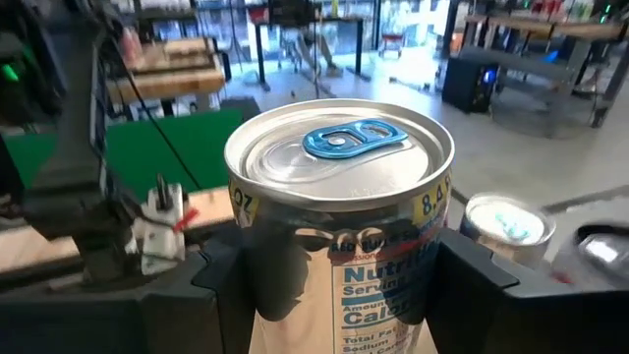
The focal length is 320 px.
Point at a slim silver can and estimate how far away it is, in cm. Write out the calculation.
Location: (339, 162)
Edge pixels: (241, 226), (441, 226)
Size in pixels = 441 - 241 = 200 px
Physical size: about 4.6 cm
Distance = focal length * physical size / size in pixels = 320 * 4.6 / 200 = 7.4 cm
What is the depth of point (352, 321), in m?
0.073
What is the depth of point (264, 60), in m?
4.124
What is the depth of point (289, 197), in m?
0.062
